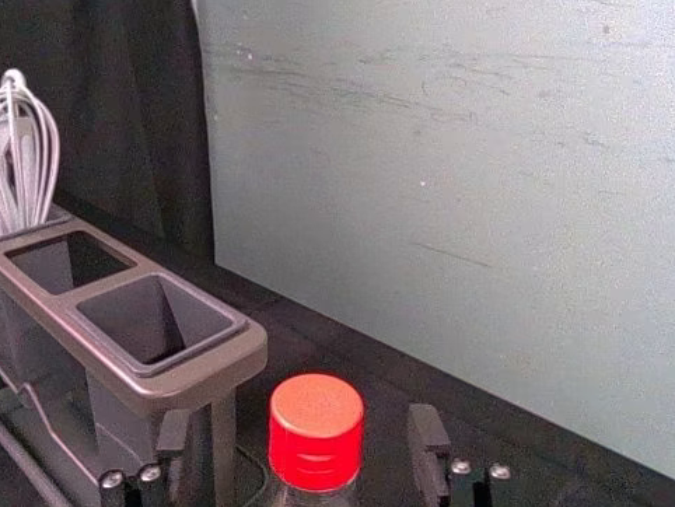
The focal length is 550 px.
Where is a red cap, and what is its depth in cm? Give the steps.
Location: (317, 423)
Endpoints: (316, 373), (316, 493)
Apparent size = 493 - 373 = 120 px
Actual size ~ 3.7 cm
Depth = focal length * actual size / apparent size = 550 * 3.7 / 120 = 17.0 cm
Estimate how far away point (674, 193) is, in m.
0.578
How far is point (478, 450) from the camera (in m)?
0.385
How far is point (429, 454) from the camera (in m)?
0.140
